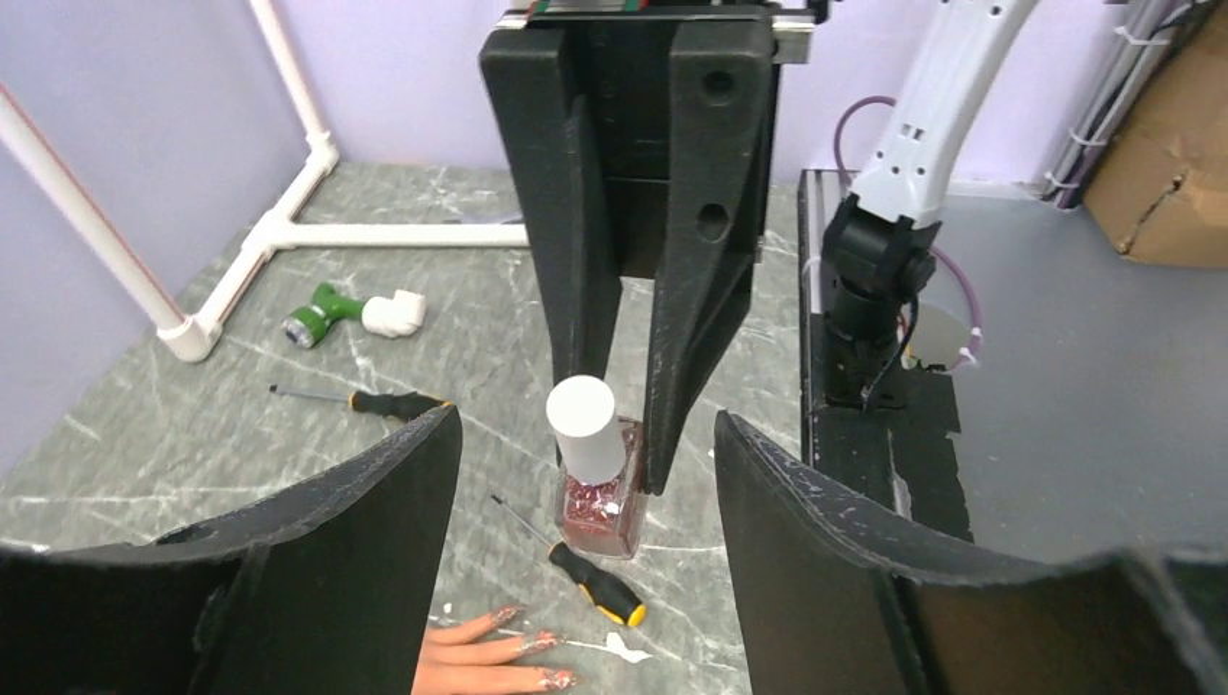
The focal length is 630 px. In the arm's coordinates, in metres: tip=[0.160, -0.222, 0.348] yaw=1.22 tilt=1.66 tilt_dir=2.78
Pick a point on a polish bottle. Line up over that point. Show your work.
Polish bottle: pixel (598, 498)
Going straight down, the gripper lands at: (586, 424)
Offset right in the image ≈ 0.000 m
Offset up in the image ≈ -0.003 m
Image right, in the arm's axes = (cos(yaw), sin(yaw)) = (cos(1.22), sin(1.22)) = (0.344, 0.939)
Image up, in the arm's axes = (-sin(yaw), cos(yaw)) = (-0.939, 0.344)
Move = offset right × image right + offset up × image up = 0.000 × (0.344, 0.939) + (-0.003) × (-0.939, 0.344) = (0.003, -0.001) m
Goal = tip + move = (0.160, -0.222) + (0.003, -0.001) = (0.163, -0.223) m
Distance to move = √(0.003² + (-0.001)²) = 0.003 m
Lined up before the move (within 0.02 m)? 0.003 < 0.02, so yes
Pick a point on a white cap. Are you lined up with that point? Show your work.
White cap: pixel (581, 413)
Going straight down, the gripper lands at: (586, 424)
Offset right in the image ≈ -0.001 m
Offset up in the image ≈ -0.004 m
Image right, in the arm's axes = (cos(yaw), sin(yaw)) = (cos(1.22), sin(1.22)) = (0.344, 0.939)
Image up, in the arm's axes = (-sin(yaw), cos(yaw)) = (-0.939, 0.344)
Move = offset right × image right + offset up × image up = -0.001 × (0.344, 0.939) + (-0.004) × (-0.939, 0.344) = (0.003, -0.002) m
Goal = tip + move = (0.160, -0.222) + (0.003, -0.002) = (0.163, -0.224) m
Distance to move = √(0.003² + (-0.002)²) = 0.004 m
Lined up (within 0.02 m)? 0.004 < 0.02, so yes
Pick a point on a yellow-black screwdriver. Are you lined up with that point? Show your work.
Yellow-black screwdriver: pixel (607, 592)
Going straight down, the gripper lands at: (586, 424)
Offset right in the image ≈ -0.024 m, ignoring height (the point only appears right of the landing spot because of the viewpoint)
Offset up in the image ≈ 0.092 m, ignoring height (the point only appears below the landing spot because of the viewpoint)
Image right, in the arm's axes = (cos(yaw), sin(yaw)) = (cos(1.22), sin(1.22)) = (0.344, 0.939)
Image up, in the arm's axes = (-sin(yaw), cos(yaw)) = (-0.939, 0.344)
Move = offset right × image right + offset up × image up = -0.024 × (0.344, 0.939) + 0.092 × (-0.939, 0.344) = (-0.095, 0.009) m
Goal = tip + move = (0.160, -0.222) + (-0.095, 0.009) = (0.065, -0.213) m
Distance to move = √((-0.095)² + 0.009²) = 0.095 m
Lined up (within 0.02 m)? 0.095 ≥ 0.02, so no
